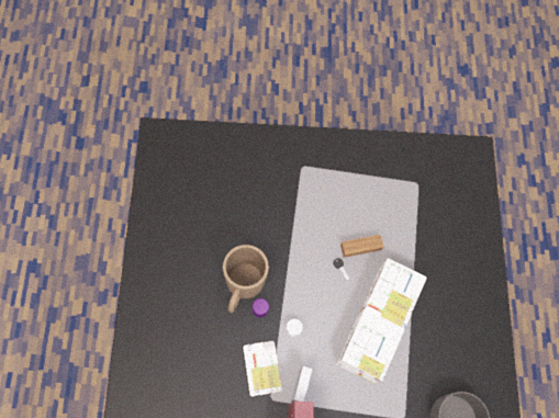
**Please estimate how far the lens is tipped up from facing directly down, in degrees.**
about 20 degrees

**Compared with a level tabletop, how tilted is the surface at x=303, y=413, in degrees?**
about 0 degrees

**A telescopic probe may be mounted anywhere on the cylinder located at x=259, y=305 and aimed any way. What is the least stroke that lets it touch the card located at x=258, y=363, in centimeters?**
about 4.5 centimeters

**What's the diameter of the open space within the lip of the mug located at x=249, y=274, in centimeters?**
about 6.8 centimeters

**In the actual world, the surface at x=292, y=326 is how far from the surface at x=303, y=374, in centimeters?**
about 9.8 centimeters

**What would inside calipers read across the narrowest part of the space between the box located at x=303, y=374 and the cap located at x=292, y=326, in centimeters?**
about 5.8 centimeters

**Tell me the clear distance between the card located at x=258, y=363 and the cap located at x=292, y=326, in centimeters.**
about 2.9 centimeters

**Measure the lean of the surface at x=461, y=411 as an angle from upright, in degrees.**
about 90 degrees

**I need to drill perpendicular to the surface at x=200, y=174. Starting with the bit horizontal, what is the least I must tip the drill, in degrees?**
about 90 degrees

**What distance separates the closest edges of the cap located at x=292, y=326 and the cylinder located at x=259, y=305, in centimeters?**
about 4.1 centimeters

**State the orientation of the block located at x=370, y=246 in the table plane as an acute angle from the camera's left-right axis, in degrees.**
about 12 degrees

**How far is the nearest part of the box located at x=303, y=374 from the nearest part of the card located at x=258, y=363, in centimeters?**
about 2.1 centimeters

